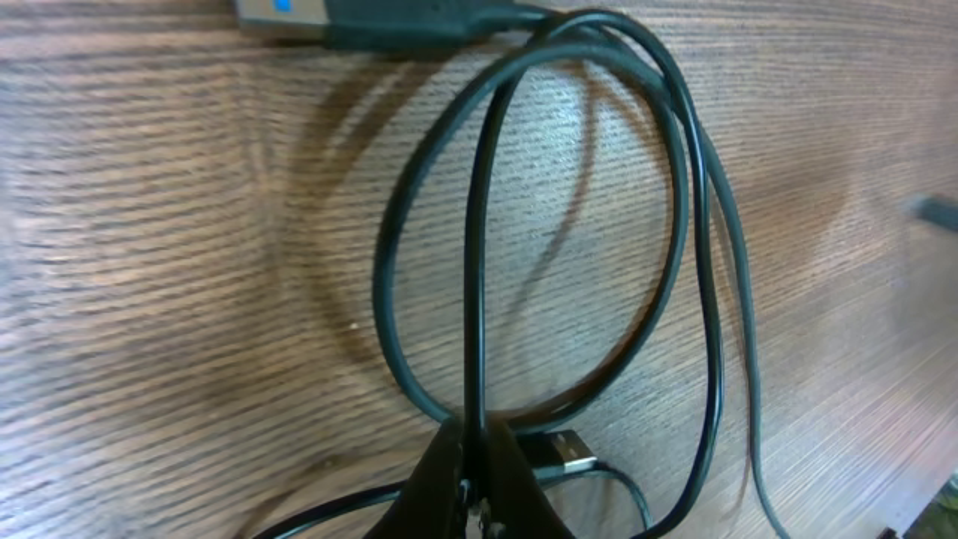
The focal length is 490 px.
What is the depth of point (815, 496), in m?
0.321
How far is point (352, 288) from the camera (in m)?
0.102
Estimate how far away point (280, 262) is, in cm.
9.2
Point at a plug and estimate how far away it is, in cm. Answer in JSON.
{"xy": [357, 24], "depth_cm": 8.3}
